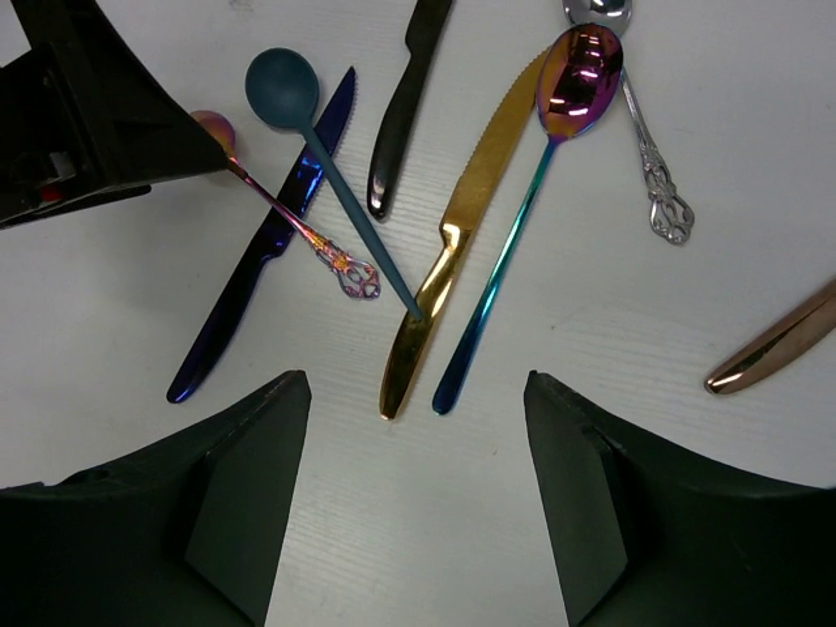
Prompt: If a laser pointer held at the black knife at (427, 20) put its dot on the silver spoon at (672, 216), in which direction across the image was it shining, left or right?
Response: Right

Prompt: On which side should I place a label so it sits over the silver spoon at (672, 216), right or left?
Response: Right

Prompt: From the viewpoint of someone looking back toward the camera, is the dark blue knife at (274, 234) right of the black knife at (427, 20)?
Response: Yes

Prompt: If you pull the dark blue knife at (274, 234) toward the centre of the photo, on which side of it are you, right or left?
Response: Right

